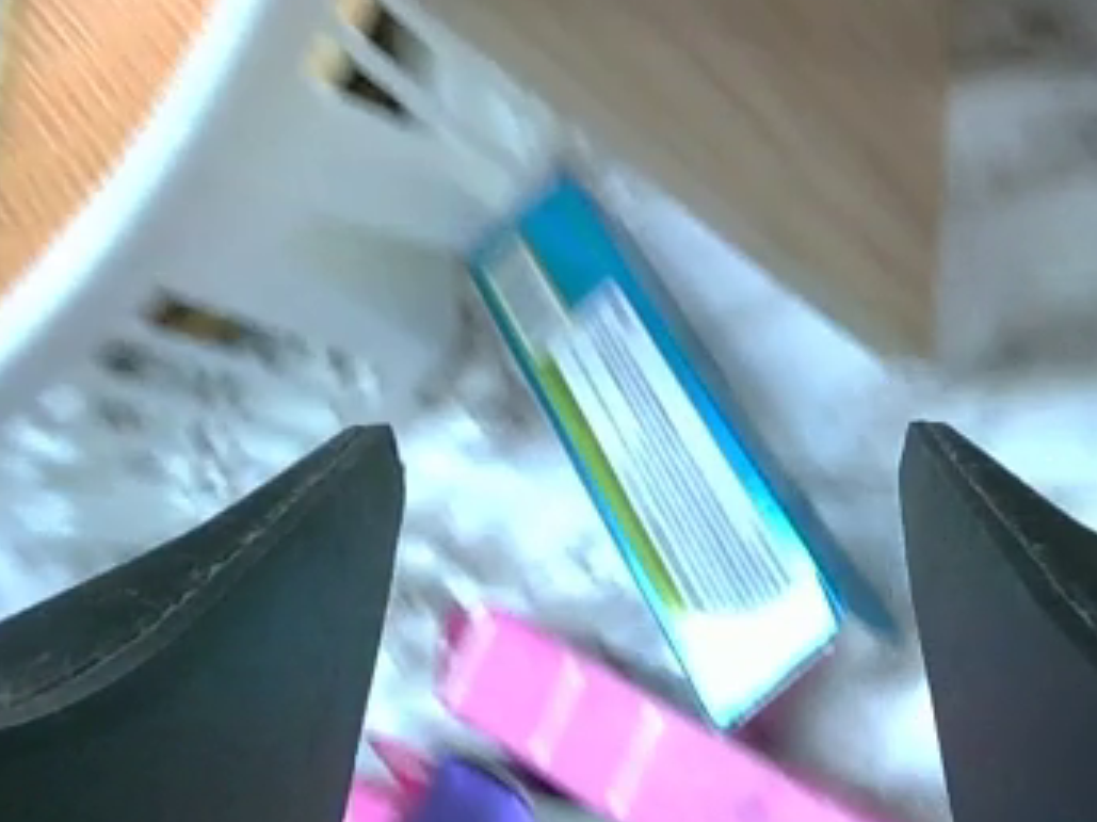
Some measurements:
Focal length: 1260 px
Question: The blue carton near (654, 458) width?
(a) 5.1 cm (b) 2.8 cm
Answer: a

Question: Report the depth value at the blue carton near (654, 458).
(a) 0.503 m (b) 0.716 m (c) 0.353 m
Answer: c

